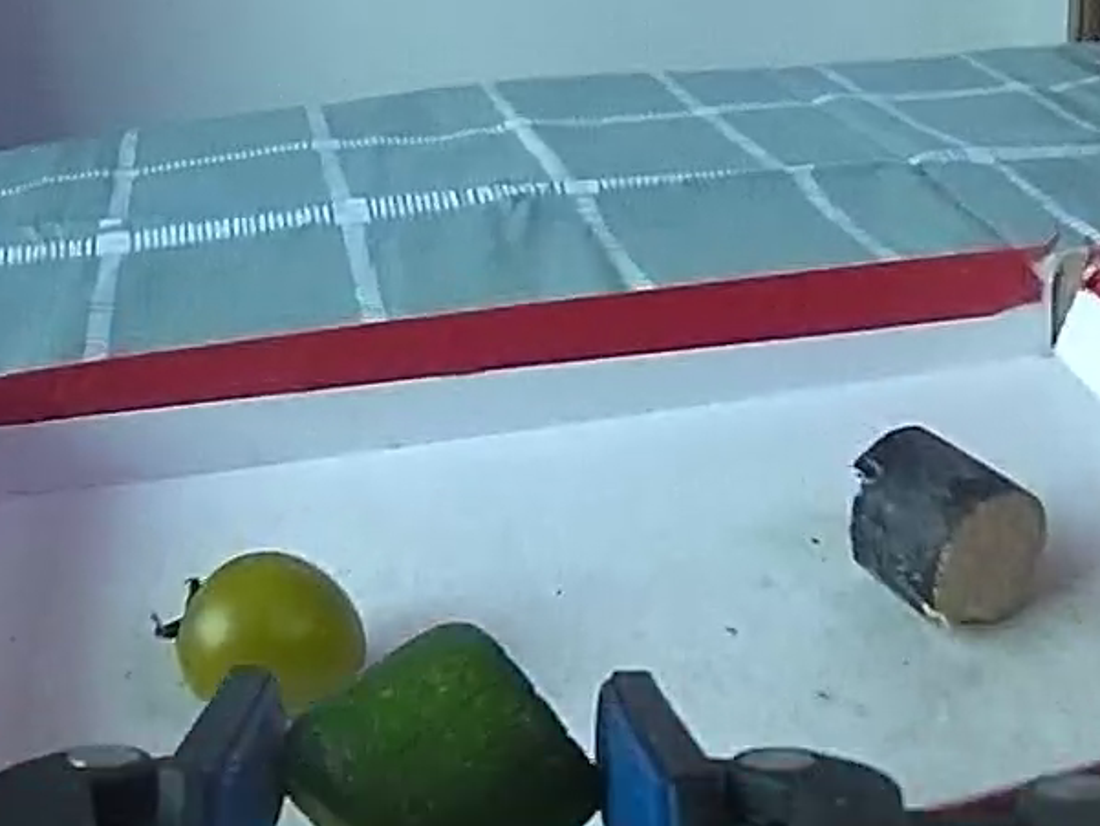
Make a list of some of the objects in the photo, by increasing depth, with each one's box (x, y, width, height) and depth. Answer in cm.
- green tomato: [163, 551, 203, 161]; 25.5 cm
- dark cylindrical block: [849, 425, 198, 201]; 26.7 cm

